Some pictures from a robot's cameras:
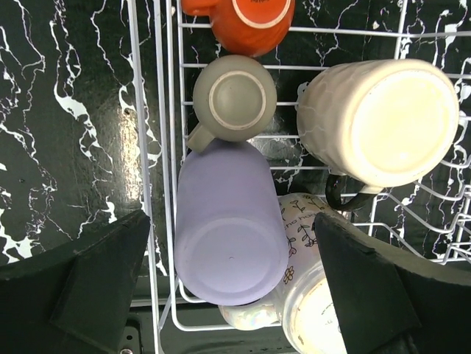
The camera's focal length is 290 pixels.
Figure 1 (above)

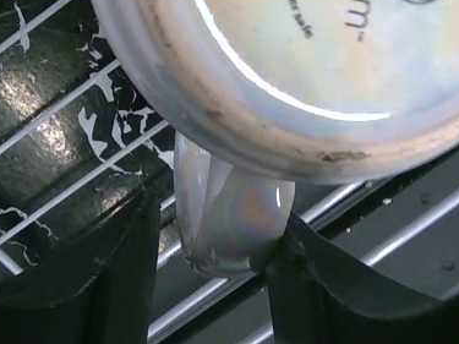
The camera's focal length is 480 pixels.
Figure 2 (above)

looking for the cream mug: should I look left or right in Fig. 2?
right
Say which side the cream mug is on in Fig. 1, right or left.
right
